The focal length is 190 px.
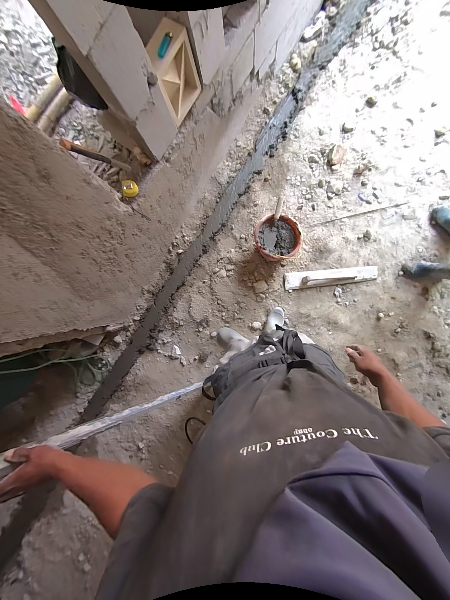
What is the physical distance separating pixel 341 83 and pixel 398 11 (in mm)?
502

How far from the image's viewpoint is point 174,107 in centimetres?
80.5

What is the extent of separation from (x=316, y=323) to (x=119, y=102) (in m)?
1.442

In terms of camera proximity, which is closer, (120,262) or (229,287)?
(120,262)

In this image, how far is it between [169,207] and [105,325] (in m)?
0.856

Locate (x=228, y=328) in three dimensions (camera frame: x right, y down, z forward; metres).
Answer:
(0.024, 0.202, 1.332)

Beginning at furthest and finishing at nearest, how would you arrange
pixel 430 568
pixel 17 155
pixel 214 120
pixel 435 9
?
1. pixel 435 9
2. pixel 214 120
3. pixel 17 155
4. pixel 430 568

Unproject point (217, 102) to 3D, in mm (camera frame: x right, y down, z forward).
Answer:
(-37, -1029, 993)

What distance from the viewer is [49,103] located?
4.904 feet

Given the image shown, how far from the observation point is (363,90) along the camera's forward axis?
4.111 ft

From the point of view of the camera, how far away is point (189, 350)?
146.1 centimetres

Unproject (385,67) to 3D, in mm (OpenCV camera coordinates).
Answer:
(1042, -1505, 1233)

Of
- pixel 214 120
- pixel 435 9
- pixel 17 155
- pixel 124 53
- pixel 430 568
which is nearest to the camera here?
pixel 430 568

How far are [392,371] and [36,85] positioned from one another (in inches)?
137.23

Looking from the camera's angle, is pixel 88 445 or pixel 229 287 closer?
pixel 229 287

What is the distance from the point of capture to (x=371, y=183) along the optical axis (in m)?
1.267

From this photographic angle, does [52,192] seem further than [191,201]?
No

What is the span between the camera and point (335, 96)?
4.168 feet

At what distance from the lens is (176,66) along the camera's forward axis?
28.98 inches

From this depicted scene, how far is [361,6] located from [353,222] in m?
1.366

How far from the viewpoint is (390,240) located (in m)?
1.261

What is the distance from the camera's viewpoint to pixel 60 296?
85.3 cm

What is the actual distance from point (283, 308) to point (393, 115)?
55.97 inches
